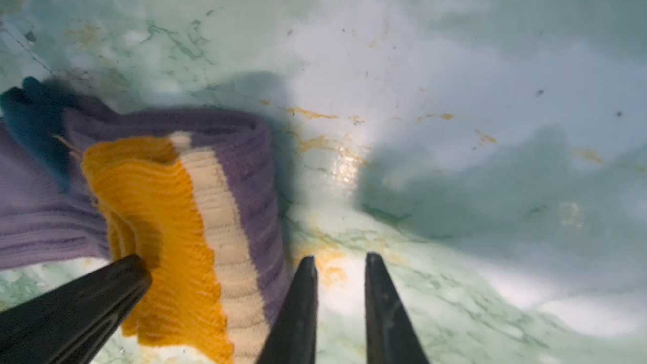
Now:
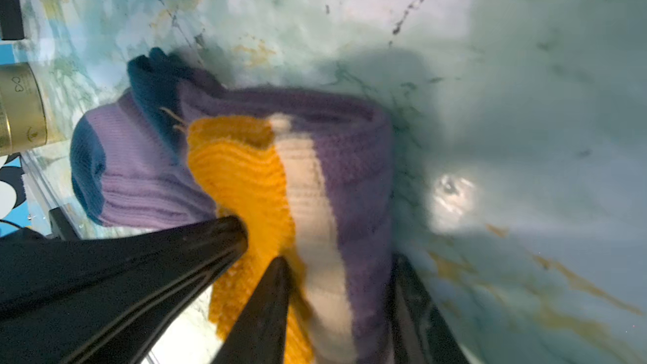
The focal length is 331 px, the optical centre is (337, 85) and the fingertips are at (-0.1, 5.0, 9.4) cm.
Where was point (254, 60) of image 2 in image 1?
[84, 39]
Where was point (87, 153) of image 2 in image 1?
out of view
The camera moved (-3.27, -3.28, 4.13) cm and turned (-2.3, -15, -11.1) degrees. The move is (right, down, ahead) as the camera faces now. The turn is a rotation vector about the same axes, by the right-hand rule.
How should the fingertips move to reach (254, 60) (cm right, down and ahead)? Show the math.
In image 1: (84, 39)
Lens distortion: small
With the camera's turn undone = (84, 39) rotated by (2.3, 15, 11.1) degrees = (211, -1)
Shift in y = -1 − 60 = -61 px
Pixels from centre = -1 − 85 = -86 px
Depth = (focal length × move down − pixels from centre × move ahead) / shift = (331 × (-3.28) − (-86) × 4.13) / (-61) = (-1085.68 − (-355.18)) / (-61) = -730.5 / (-61) = 12.0 cm
Right of the camera = (x − centre x) × depth / focal length = (254 − 337) × 12.0 / 331 = -3.0 cm
Down from the camera = (y − centre y) × depth / focal length = (60 − 85) × 12.0 / 331 = -0.9 cm
From the fingertips = (right, down, depth) − fingertips = (-3.0, -0.9, 12.0) − (-0.1, 5.0, 9.4) = (-2.9, -5.9, 2.6) cm
Between the fingers? no
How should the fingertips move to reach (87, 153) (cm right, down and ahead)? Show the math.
In image 1: out of view, so can't triangulate
Depth ≈ 20.3 cm
Right of the camera ≈ -15.5 cm
Down from the camera ≈ 3.9 cm
From the fingertips = (right, down, depth) − fingertips = (-15.5, 3.9, 20.3) − (-0.1, 5.0, 9.4) = (-15.4, -1.1, 10.9) cm
Between the fingers? no
